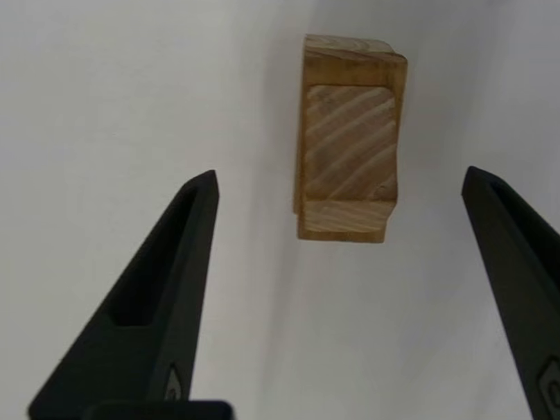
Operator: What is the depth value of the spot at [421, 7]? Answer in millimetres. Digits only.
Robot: 153
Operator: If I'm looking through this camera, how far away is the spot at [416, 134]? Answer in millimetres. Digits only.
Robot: 175
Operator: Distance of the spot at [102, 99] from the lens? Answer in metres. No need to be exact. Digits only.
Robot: 0.18
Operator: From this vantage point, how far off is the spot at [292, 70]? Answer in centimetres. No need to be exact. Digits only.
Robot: 17
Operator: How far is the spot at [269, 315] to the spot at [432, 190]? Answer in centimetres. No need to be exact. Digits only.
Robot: 10
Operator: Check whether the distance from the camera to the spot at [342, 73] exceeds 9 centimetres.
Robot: Yes
